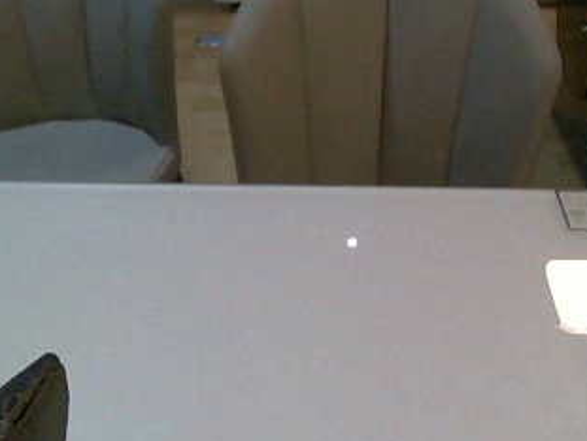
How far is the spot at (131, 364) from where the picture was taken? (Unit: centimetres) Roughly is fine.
Its depth is about 61 centimetres.
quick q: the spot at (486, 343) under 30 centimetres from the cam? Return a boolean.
False
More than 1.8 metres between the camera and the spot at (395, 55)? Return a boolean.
False
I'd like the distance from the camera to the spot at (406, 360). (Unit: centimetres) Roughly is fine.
Maybe 60 centimetres.
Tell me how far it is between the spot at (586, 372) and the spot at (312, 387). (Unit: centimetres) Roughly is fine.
About 22 centimetres, straight-line.
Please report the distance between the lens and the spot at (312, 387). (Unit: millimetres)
It's about 580 millimetres away.
